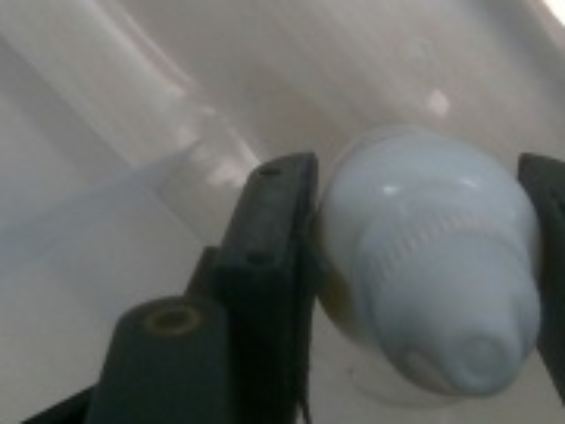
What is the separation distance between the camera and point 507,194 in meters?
0.085

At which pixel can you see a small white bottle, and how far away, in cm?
(426,288), 7.2 cm

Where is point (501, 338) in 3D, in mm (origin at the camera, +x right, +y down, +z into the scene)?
(22, 13, 68)

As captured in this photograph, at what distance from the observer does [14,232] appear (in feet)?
0.596

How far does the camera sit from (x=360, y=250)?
82 mm

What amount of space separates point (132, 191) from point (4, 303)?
4.7 centimetres

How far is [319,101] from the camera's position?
0.528ft

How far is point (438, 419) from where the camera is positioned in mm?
177

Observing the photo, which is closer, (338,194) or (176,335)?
(176,335)

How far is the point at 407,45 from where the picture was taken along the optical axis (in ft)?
0.507

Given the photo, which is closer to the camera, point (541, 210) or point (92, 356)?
point (541, 210)

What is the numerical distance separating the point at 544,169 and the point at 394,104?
6.5 centimetres

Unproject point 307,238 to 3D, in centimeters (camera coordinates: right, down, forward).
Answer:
(0.4, 0.3, 9.0)

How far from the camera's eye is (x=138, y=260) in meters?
0.178

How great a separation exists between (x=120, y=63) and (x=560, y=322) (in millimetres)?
122

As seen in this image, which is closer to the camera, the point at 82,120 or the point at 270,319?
the point at 270,319

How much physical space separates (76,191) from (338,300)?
0.353ft

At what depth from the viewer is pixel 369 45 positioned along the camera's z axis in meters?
0.156
